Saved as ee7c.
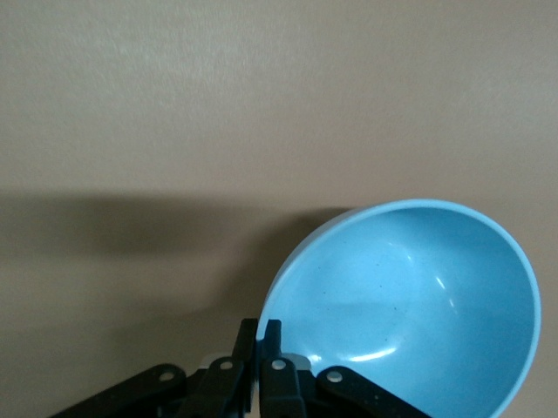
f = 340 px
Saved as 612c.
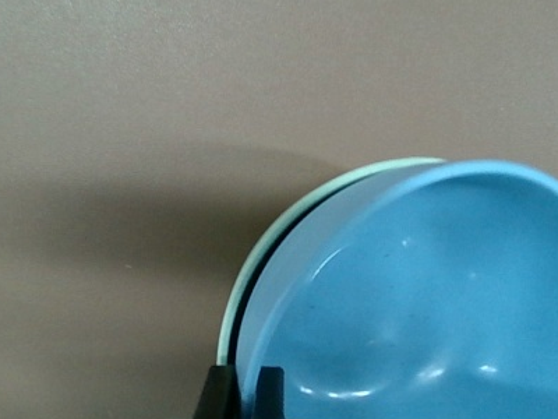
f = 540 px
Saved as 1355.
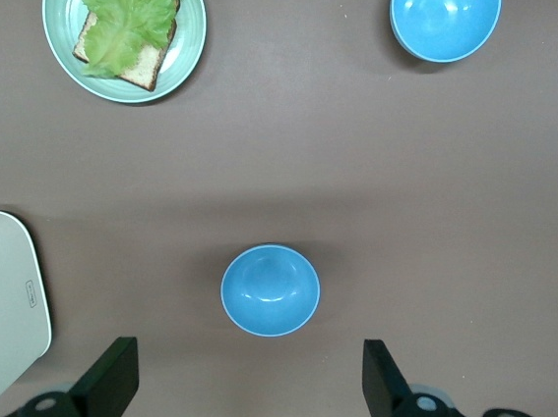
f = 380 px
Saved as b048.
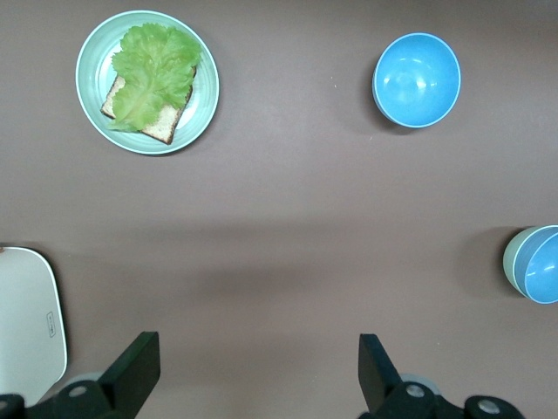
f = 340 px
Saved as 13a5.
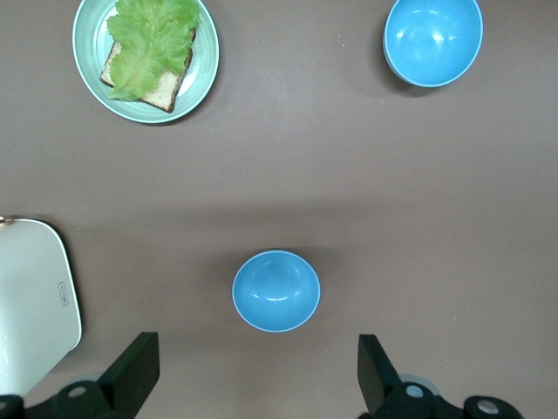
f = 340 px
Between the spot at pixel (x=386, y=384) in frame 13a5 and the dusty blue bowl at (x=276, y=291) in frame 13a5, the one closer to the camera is the spot at pixel (x=386, y=384) in frame 13a5.
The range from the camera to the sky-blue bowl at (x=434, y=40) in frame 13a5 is 49.0 cm.
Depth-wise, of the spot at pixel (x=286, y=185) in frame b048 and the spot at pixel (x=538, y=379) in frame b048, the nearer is the spot at pixel (x=286, y=185) in frame b048.
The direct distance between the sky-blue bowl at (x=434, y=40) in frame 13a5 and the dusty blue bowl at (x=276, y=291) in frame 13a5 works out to 45.4 cm.
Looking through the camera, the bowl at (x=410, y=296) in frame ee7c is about 20.1 cm away.
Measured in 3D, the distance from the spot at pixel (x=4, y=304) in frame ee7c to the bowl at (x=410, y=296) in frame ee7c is 21.0 cm.
